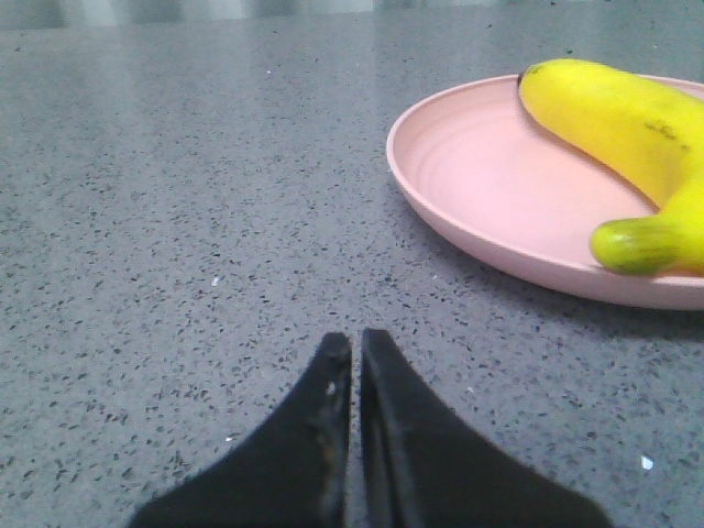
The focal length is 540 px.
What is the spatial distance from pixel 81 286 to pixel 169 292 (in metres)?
0.036

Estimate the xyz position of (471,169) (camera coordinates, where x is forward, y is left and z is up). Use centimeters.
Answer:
(28.7, -6.3, 3.8)

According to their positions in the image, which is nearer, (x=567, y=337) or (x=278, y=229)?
(x=567, y=337)

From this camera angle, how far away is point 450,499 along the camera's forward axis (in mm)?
55

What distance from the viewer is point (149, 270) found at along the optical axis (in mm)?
227

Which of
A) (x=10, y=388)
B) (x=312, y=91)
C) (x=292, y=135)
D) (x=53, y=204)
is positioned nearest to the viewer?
(x=10, y=388)

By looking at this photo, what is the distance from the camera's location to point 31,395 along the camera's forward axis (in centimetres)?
17.4

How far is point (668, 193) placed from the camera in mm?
223

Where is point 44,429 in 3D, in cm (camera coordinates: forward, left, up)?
(16.3, 9.2, -5.6)

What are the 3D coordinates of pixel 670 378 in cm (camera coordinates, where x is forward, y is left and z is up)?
(17.4, -10.1, -4.4)

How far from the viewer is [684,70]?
1.425 ft

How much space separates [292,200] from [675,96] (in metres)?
0.180

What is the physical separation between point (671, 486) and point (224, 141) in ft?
0.926

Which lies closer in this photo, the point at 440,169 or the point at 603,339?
the point at 603,339

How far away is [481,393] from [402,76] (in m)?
0.323

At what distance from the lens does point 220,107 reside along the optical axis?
1.267ft

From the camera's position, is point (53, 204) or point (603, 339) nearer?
point (603, 339)

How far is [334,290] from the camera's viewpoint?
213mm

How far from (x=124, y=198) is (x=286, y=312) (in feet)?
0.418

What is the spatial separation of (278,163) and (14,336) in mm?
159

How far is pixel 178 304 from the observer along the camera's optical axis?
20.9cm

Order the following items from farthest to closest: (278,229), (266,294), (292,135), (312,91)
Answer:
(312,91), (292,135), (278,229), (266,294)

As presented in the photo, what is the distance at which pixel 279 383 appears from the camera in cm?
17.6
